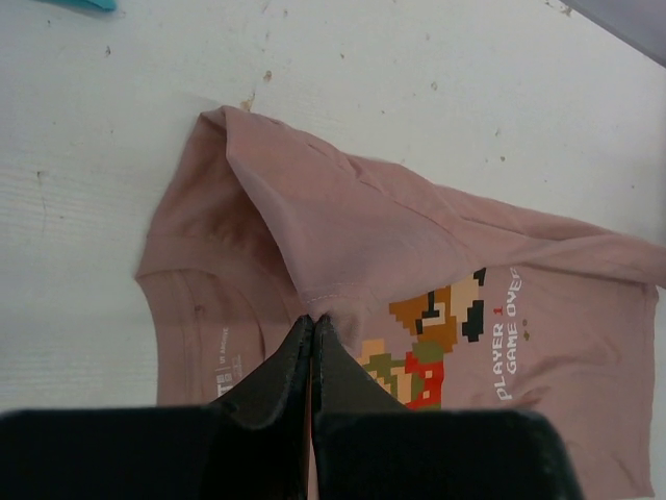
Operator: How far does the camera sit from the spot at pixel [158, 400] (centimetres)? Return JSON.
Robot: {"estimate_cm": 27.1}
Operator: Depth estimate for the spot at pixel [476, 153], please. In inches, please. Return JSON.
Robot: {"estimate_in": 16.0}
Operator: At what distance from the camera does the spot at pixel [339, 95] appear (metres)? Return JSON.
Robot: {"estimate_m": 0.337}
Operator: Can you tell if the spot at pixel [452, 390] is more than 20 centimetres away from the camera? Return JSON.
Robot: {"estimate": true}
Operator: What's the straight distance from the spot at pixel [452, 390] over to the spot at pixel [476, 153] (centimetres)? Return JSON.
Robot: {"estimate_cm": 23.3}
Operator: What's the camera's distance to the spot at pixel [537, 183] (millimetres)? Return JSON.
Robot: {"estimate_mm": 449}
